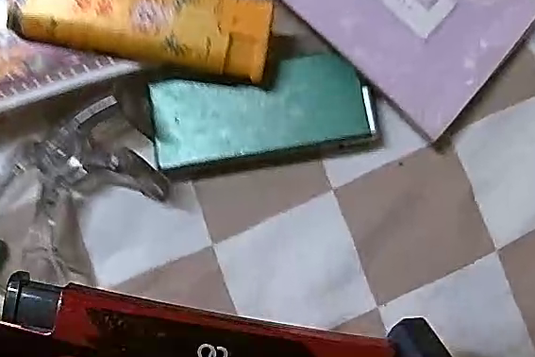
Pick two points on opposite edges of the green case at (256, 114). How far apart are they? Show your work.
Physical size ≈ 6.3 cm
Edge pixels: (155, 131), (369, 95)
Size in pixels = √((369 − 155)² + (131 − 95)²) = 217 px
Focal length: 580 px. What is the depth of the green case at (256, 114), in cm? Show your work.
Depth = focal length × physical size ÷ size in pixels = 580 × 6.3 ÷ 217 = 16.8 cm
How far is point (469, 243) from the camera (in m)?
0.149
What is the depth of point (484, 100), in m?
0.155
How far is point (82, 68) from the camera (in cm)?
17.0
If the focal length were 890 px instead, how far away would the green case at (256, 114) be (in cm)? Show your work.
Depth = focal length × physical size ÷ size in pixels = 890 × 6.3 ÷ 217 = 25.8 cm
